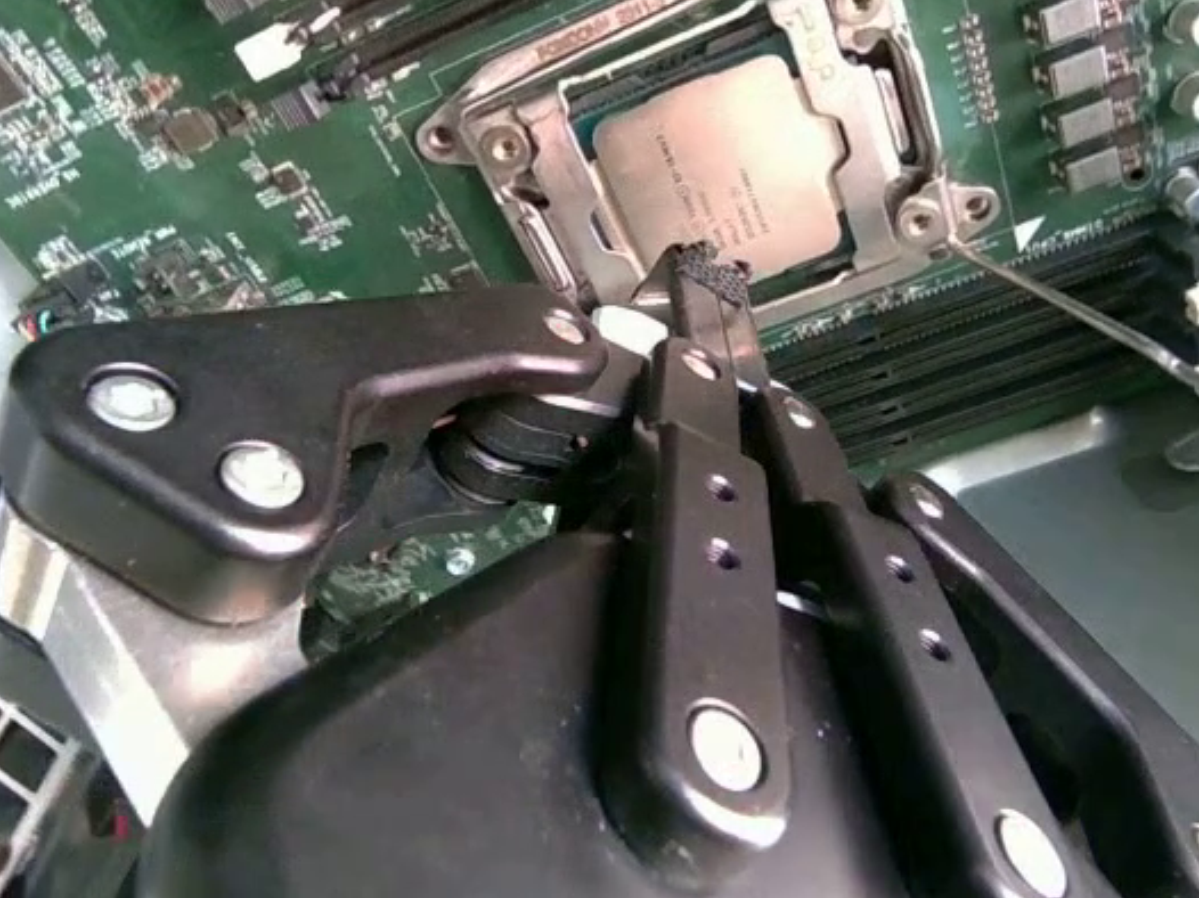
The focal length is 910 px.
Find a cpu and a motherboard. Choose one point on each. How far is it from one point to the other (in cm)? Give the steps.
Cpu: at (721, 181), depth ≈ 17.3 cm
Motherboard: at (108, 112), depth ≈ 17.4 cm
Difference in the image plane ≈ 12.0 cm
Depth difference = 17.4 − 17.3 = 0.1 cm
Distance = √(difference in the image plane² + depth difference²) = √(12.0² + 0.1²) = 12.0 cm
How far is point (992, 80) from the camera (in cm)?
17.2
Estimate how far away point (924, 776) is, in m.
0.071
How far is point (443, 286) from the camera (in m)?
0.195
